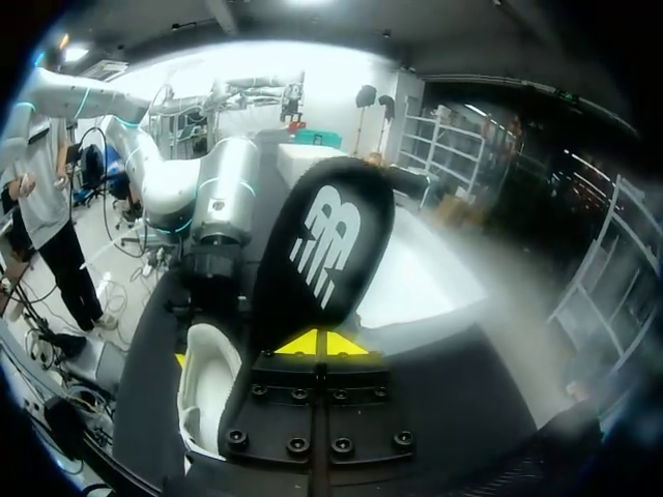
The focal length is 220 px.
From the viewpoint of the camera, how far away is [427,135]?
3696 mm

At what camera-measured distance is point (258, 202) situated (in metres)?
0.75

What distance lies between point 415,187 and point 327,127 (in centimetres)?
322.2

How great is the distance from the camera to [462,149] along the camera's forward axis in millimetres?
2898

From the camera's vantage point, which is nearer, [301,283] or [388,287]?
[301,283]

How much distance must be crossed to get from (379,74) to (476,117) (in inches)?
83.28

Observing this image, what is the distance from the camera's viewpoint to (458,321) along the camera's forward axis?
324 mm

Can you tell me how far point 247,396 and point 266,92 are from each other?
2.36 metres

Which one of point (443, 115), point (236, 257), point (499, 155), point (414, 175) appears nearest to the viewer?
point (236, 257)

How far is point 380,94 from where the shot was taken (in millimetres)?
3600

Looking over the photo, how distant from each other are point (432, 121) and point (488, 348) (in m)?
4.07

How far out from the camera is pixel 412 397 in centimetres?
26.1

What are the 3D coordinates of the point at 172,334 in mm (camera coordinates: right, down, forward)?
(-261, 146, 288)

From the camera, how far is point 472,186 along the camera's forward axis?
254.7 cm

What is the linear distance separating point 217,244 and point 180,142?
3376 mm

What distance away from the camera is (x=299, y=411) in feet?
0.20

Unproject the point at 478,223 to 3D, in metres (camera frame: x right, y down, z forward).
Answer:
(2.295, -0.397, 2.677)

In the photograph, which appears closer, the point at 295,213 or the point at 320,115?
the point at 295,213

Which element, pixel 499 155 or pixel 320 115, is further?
pixel 320 115

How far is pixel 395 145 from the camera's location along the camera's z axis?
14.028ft

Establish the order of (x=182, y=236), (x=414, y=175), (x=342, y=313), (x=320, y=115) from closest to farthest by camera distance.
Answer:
(x=342, y=313)
(x=182, y=236)
(x=414, y=175)
(x=320, y=115)

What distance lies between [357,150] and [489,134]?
9.118 ft

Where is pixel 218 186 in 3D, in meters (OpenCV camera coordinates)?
(-0.155, -0.092, 0.283)
